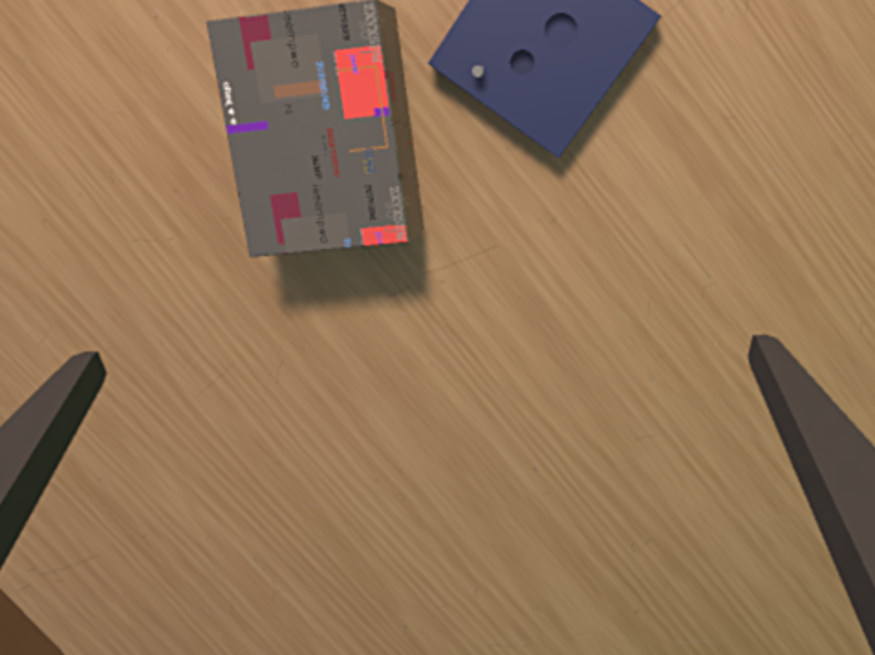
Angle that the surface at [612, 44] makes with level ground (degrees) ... 0
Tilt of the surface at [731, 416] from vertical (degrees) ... 90
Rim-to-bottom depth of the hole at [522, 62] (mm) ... 5
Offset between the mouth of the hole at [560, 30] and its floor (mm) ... 4
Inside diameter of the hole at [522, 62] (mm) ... 11
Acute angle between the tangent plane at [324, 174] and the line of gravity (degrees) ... 90
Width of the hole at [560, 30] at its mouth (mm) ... 15
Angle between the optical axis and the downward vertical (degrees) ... 19
